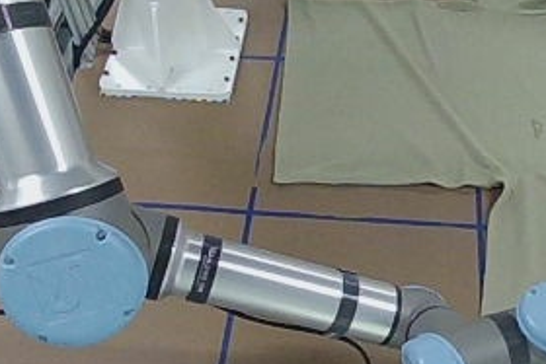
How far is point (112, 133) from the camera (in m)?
1.357
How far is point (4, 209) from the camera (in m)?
0.584
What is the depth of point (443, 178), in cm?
129.5
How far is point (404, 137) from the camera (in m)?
1.348
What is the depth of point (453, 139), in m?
1.349
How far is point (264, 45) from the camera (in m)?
1.506
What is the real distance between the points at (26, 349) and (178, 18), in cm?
65.7
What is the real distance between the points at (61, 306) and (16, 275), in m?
0.043
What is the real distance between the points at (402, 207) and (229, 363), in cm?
40.7
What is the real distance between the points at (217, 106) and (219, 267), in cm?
69.7
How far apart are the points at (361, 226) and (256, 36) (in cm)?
54.6
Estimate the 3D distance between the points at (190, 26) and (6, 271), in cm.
91.4
